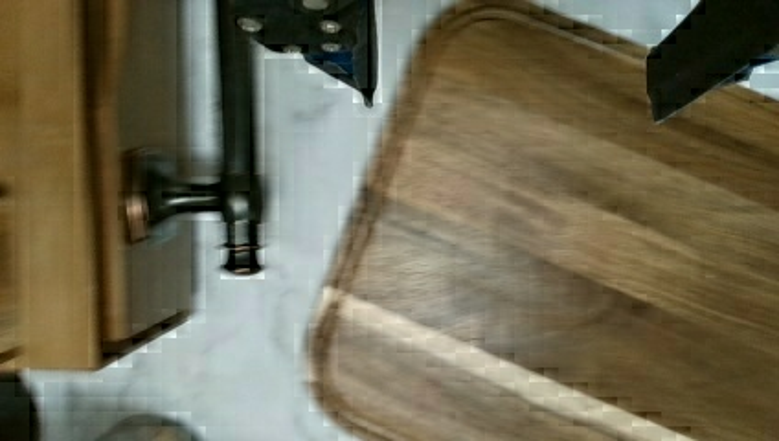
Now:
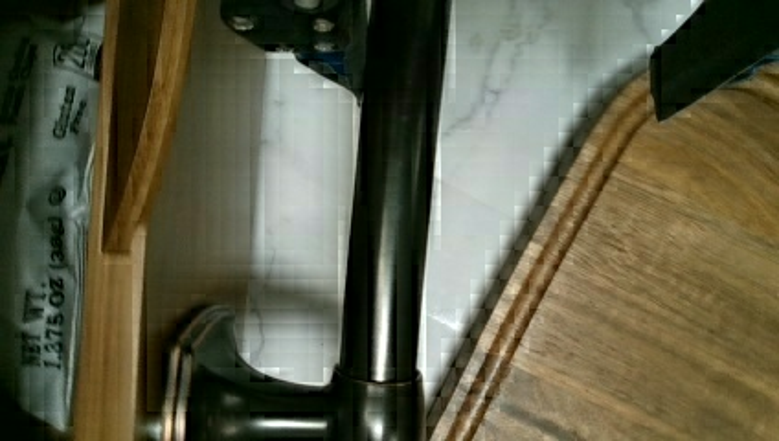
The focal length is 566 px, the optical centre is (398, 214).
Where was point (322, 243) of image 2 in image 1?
[273, 136]
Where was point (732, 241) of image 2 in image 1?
[508, 113]
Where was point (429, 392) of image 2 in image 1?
[343, 219]
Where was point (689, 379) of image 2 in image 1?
[489, 196]
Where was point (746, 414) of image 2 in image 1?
[526, 214]
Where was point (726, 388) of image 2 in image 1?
[512, 200]
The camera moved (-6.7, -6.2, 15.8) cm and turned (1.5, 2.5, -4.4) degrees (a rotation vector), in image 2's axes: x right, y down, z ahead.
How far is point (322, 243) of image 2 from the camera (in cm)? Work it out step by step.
In image 1: (273, 136)
Lens distortion: small
With the camera's turn undone = (273, 136) rotated by (-1.5, -2.5, 4.4) degrees = (253, 140)
Parallax in y = 140 - 243 = -103 px
Pixels from centre = 140 - 214 = -74 px
Depth = (focal length · move down - pixels from centre · move ahead) / parallax = (566 · (-6.2) - (-74) · 15.8) / (-103) = (-3509.2 - (-1169.2)) / (-103) = -2340 / (-103) = 22.7 cm
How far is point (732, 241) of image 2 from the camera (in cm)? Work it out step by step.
In image 1: (508, 113)
Lens distortion: small
With the camera's turn undone = (508, 113) rotated by (-1.5, -2.5, 4.4) degrees = (489, 137)
Parallax in x = 489 - 732 = -243 px
Pixels from centre = 489 - 398 = 91 px
Depth = (focal length · move right - pixels from centre · move ahead) / parallax = (566 · (-6.7) - 91 · 15.8) / (-243) = (-3792.2 - 1437.8) / (-243) = -5230 / (-243) = 21.5 cm
